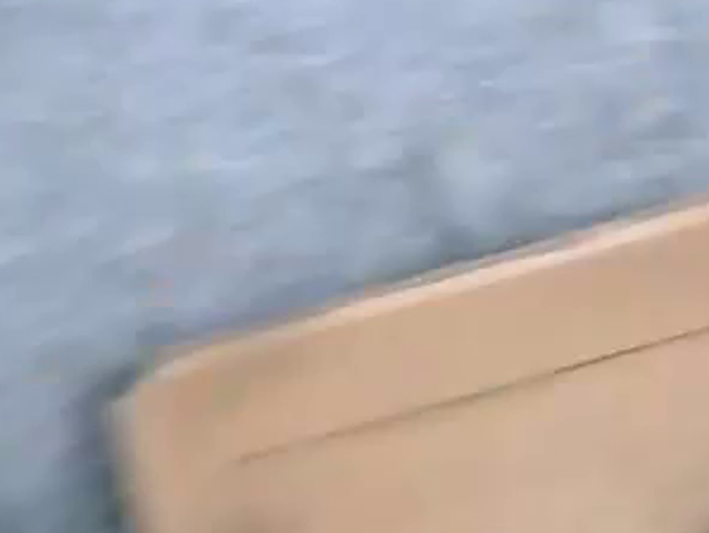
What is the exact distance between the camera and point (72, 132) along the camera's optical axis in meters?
0.244

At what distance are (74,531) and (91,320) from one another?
1.79 inches

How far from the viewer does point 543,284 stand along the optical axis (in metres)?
0.176

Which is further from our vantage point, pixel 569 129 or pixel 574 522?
pixel 569 129

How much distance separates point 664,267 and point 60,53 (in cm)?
14.9

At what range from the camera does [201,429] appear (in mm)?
186

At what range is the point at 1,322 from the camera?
0.730ft

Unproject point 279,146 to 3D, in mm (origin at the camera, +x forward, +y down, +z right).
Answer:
(236, -26, -16)

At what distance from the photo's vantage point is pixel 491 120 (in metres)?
0.234

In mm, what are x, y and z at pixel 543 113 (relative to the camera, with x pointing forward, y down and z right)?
(233, -32, 39)

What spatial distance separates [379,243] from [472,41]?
0.173ft

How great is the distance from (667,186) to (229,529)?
4.33 inches

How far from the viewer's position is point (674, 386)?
200 mm

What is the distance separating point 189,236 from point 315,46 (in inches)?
2.12

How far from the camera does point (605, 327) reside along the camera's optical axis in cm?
19.3

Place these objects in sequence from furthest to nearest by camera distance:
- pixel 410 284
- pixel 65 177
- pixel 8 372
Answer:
pixel 65 177
pixel 8 372
pixel 410 284

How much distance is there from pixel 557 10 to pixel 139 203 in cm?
10.0

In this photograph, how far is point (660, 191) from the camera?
221 mm

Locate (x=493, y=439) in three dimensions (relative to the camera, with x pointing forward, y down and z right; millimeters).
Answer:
(199, 32, 26)

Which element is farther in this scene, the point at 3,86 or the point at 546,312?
the point at 3,86

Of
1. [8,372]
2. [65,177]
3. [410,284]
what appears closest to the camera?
[410,284]

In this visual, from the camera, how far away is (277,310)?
21.8 cm
